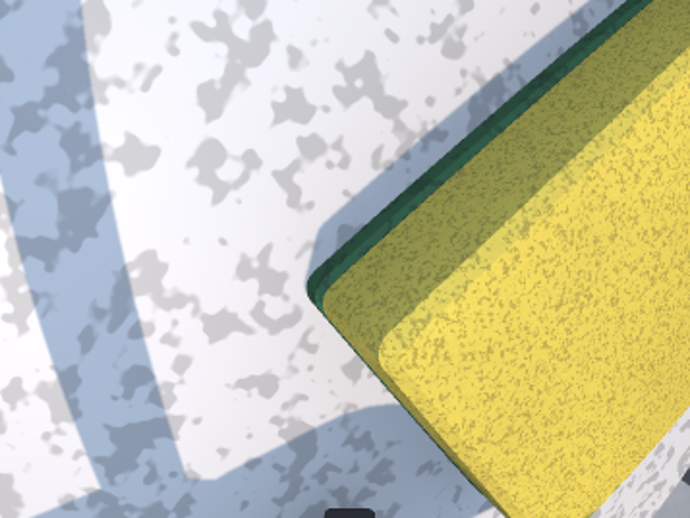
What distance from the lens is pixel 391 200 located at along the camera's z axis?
10.8cm

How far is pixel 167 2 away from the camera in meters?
0.08

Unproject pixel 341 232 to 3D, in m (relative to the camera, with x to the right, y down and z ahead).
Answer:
(-0.001, -0.004, 0.106)

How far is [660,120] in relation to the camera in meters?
0.09

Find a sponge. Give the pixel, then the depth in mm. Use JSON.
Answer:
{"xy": [596, 244], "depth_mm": 92}

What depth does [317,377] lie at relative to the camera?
0.11 m

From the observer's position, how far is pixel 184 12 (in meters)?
0.08

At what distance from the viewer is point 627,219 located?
3.70 inches

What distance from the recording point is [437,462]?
0.438 feet

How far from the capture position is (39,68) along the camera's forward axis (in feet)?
0.26

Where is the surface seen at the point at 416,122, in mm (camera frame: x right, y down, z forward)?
(12, -23, 106)
